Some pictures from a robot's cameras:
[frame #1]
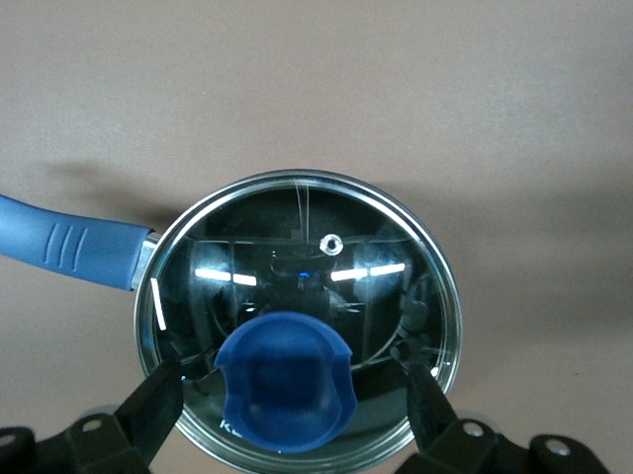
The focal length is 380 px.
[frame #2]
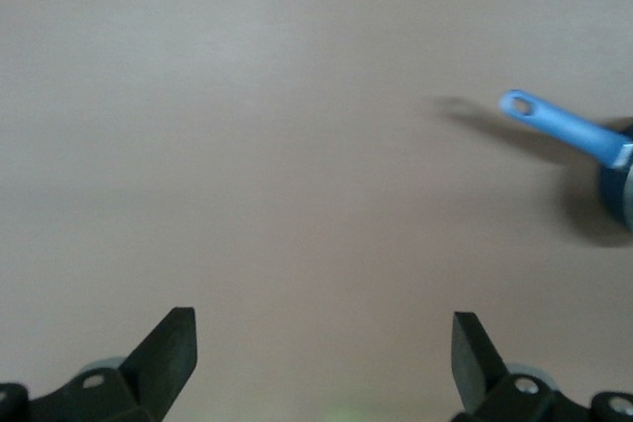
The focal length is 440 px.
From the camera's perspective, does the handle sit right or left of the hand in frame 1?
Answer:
left
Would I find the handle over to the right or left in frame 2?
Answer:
right
